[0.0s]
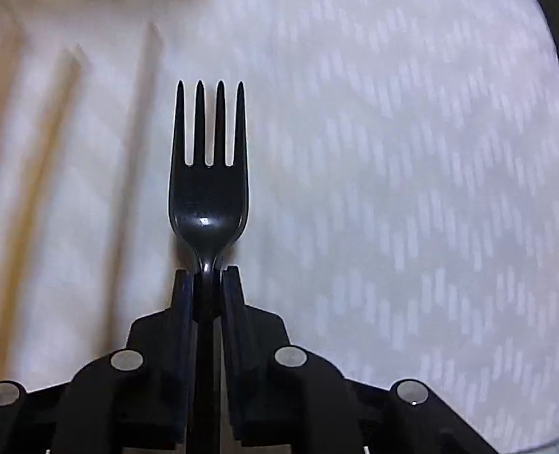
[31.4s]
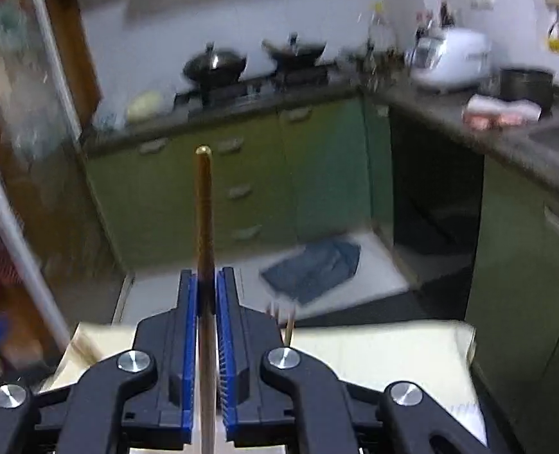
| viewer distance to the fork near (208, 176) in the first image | 13.6cm |
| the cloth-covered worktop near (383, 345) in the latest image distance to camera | 53.3cm |
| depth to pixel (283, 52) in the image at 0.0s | 18.3cm |
